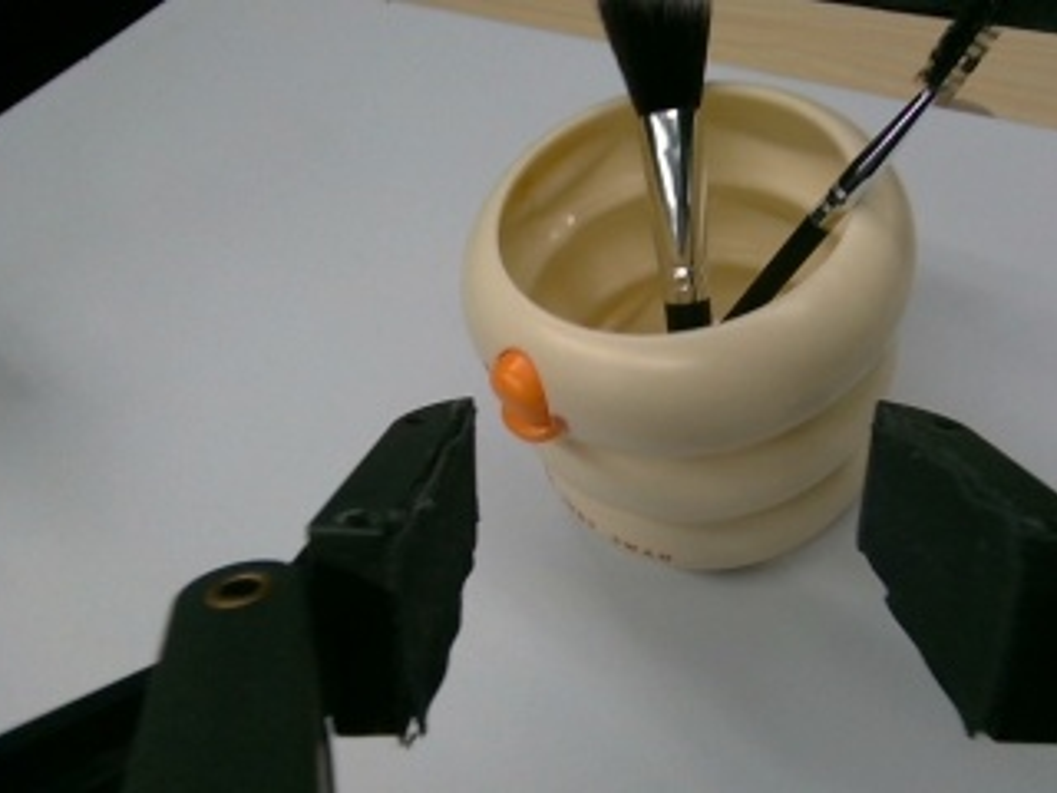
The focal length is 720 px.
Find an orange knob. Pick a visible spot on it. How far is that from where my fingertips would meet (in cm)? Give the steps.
Where the fingertips would meet: at (656, 438), depth ≈ 11.2 cm
Orange knob: at (516, 394), depth ≈ 14.8 cm
Forward = object depth - fingertip depth = 14.8 - 11.2 = 3.6 cm
Right of the fingertips ≈ -2.6 cm
Down from the fingertips ≈ -0.7 cm
Distance = √(forward² + right² + down²) = √(3.6² + (-2.6)² + (-0.7)²) = 4.5 cm
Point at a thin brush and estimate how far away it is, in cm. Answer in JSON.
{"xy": [867, 156], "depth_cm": 14.1}
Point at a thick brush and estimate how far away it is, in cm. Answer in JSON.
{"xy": [662, 100], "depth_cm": 16.8}
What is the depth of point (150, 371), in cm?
31.3
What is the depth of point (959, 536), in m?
0.078
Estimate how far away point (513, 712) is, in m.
0.196
